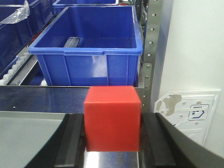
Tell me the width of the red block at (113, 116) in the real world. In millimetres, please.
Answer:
about 35 millimetres
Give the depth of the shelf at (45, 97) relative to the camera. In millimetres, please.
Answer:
about 540 millimetres
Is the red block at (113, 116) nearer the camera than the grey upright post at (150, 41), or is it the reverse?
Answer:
the red block
